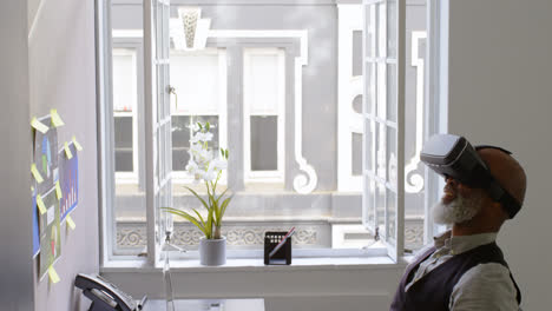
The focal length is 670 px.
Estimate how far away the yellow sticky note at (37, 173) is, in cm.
240.0
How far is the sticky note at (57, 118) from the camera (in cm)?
269.3
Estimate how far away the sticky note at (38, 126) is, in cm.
242.0
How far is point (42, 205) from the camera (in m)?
2.439
